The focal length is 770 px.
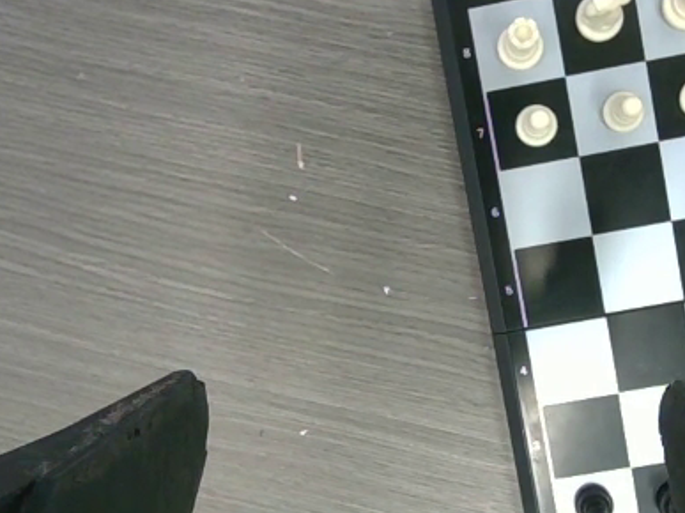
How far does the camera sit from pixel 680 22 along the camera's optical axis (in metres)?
0.280

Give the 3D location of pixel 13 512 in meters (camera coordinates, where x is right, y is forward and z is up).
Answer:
(-0.035, 0.087, -0.028)

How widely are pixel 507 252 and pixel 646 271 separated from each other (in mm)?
56

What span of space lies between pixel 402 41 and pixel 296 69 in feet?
0.151

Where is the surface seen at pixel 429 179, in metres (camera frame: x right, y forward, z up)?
(0.037, 0.321, 0.032)

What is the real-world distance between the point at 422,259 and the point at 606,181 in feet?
0.269

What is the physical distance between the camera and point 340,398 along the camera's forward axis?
1.092ft

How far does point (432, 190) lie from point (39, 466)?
240 millimetres

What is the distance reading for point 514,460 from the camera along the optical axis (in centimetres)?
32.0

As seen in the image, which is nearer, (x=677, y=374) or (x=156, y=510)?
(x=156, y=510)

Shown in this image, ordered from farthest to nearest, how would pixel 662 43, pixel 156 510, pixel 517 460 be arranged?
1. pixel 517 460
2. pixel 662 43
3. pixel 156 510

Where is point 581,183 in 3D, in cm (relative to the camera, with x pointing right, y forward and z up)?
(9.4, 29.4, 2.9)

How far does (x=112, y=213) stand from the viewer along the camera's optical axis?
34.8 centimetres

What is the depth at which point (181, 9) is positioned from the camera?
338mm

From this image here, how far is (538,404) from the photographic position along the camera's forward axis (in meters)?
0.301

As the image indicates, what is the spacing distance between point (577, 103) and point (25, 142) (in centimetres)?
23.5

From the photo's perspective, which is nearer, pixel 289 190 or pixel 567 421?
pixel 567 421

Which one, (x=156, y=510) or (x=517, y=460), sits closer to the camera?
(x=156, y=510)

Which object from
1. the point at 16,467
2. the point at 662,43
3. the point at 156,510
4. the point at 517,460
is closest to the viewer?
the point at 16,467

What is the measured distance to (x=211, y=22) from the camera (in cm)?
33.6

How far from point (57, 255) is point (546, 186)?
213 millimetres

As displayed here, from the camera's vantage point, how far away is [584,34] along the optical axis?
11.32 inches

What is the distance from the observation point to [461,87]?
0.306 metres
